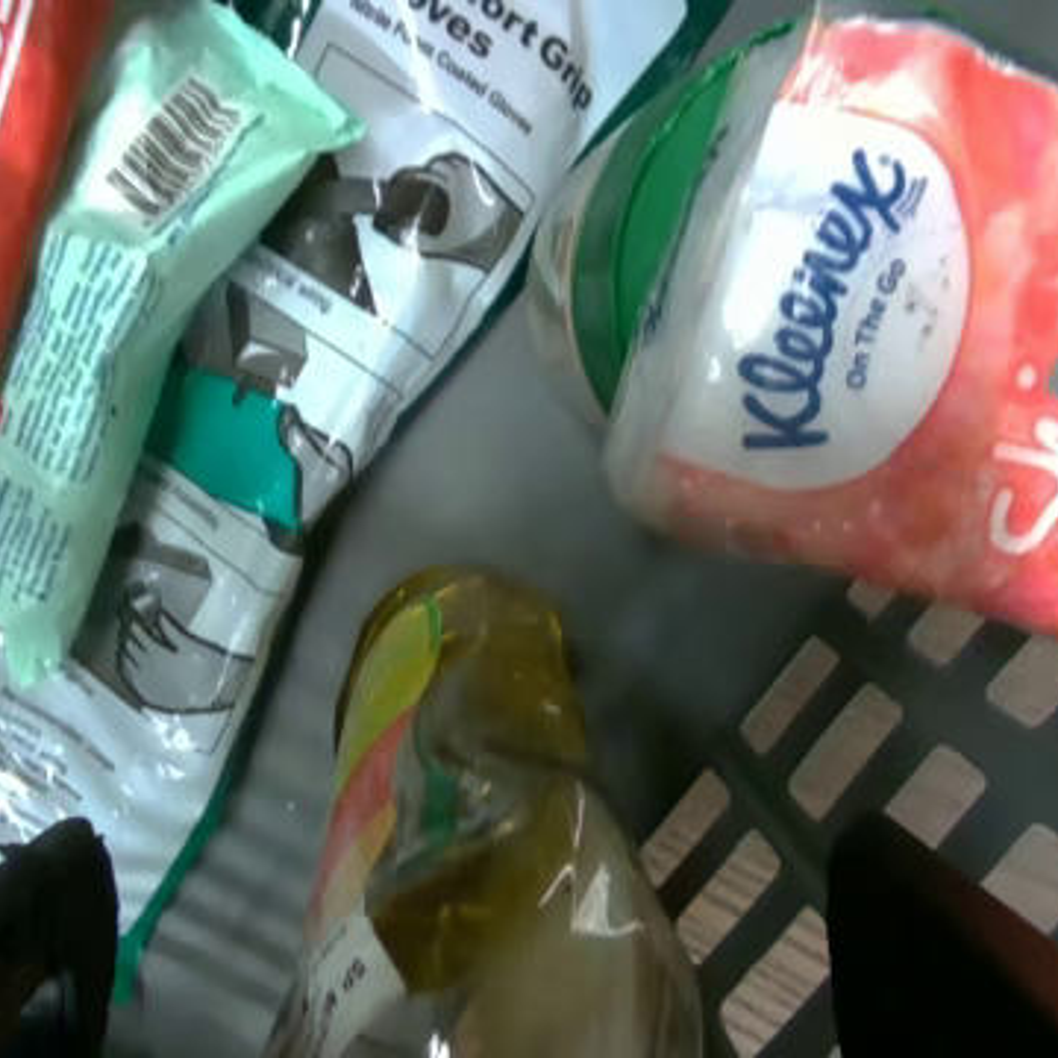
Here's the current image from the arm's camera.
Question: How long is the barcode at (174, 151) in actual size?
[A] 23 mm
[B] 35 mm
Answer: A

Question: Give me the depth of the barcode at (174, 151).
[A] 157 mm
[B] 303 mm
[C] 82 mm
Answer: A

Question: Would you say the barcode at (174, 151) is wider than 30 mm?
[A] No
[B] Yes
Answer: A

